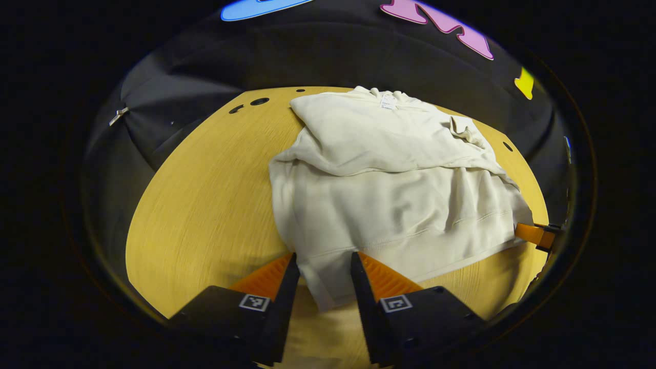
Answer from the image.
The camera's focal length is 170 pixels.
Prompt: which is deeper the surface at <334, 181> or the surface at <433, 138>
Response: surface at <433, 138>

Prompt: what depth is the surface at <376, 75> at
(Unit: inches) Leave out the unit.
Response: 13.1

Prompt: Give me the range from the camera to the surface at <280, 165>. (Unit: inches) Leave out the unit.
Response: 8.0

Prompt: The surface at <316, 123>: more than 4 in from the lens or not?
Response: Yes.

